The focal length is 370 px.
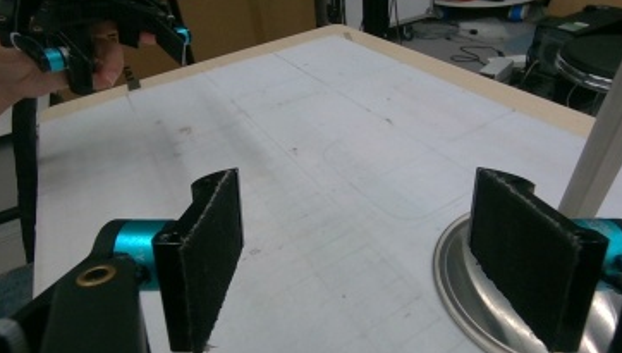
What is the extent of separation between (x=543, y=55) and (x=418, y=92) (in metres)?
1.34

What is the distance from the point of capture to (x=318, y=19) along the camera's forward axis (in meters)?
2.29

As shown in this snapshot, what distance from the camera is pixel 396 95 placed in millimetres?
493

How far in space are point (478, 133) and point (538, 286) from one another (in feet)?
1.19

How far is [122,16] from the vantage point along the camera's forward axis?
0.33 metres

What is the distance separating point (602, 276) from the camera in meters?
0.07

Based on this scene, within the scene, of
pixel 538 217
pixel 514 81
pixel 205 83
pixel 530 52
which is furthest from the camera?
pixel 514 81

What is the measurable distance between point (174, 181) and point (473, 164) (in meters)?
0.30

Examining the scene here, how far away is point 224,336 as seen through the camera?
0.811 ft

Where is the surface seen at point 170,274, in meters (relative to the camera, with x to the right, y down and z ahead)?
(-0.025, 0.018, 0.067)

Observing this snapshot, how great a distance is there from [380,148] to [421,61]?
0.953 feet

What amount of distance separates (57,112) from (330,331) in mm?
544

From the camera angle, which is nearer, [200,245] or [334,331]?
[200,245]

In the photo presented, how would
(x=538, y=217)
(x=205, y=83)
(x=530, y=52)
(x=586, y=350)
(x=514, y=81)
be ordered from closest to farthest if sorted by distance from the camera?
(x=538, y=217)
(x=586, y=350)
(x=205, y=83)
(x=530, y=52)
(x=514, y=81)

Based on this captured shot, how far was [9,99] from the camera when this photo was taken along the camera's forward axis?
1.222 feet

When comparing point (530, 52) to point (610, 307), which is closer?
point (610, 307)

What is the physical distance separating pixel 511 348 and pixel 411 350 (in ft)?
0.19

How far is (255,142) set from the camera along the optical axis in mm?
437

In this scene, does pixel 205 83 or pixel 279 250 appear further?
pixel 205 83

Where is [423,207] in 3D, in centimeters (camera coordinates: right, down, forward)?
(9.8, 2.7, 32.3)

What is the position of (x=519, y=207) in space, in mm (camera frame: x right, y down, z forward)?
(45, 7, 79)

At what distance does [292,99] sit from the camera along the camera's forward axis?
0.52 m

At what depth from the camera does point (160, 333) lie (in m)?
0.25
